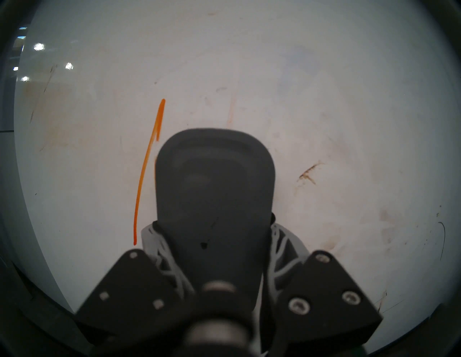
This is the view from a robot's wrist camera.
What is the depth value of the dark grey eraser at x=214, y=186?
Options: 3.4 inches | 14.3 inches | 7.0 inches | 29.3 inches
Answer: 3.4 inches
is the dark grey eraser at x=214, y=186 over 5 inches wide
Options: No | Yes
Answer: No
